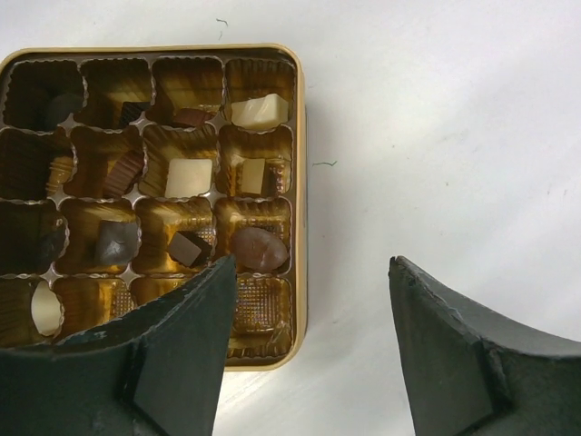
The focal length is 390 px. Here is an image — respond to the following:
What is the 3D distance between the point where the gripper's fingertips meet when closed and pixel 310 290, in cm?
11.1

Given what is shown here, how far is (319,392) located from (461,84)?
23.2 centimetres

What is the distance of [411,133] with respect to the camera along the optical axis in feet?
0.88

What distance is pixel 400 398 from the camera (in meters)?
0.24

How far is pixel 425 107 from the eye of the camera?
0.27 metres

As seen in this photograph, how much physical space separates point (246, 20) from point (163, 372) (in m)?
0.28

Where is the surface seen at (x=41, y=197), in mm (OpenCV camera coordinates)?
(-154, -13, 251)

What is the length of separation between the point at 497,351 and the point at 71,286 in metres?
0.23

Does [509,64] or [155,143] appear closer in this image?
[155,143]

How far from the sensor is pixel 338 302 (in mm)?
253

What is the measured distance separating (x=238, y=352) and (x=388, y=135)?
172 mm

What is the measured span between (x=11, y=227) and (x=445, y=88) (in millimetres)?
291

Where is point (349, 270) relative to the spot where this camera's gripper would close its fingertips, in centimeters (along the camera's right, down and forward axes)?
(3.1, 1.7, 10.7)

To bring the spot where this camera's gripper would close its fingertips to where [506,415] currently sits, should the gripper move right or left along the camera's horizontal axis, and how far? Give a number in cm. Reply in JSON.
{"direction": "right", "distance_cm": 2.6}

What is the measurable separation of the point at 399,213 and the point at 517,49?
0.498 ft

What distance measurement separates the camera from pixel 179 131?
0.23m

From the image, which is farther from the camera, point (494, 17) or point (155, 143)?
point (494, 17)

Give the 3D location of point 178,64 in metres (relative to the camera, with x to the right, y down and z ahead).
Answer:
(-0.066, -0.092, 0.238)

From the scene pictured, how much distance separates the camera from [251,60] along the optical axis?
234 mm

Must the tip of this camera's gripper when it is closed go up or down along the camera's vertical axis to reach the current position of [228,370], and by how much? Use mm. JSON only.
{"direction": "down", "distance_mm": 58}

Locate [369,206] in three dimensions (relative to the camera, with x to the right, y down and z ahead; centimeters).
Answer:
(5.3, -0.8, 26.3)

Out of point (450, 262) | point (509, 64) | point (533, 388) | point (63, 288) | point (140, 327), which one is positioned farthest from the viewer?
point (509, 64)

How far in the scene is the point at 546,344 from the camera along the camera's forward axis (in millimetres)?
65

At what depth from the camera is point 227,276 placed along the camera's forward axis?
133 millimetres

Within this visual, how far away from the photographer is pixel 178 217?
25.0 centimetres

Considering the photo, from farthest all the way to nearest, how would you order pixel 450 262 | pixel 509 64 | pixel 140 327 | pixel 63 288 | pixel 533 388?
pixel 509 64, pixel 450 262, pixel 63 288, pixel 140 327, pixel 533 388

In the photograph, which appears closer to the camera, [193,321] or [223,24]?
[193,321]
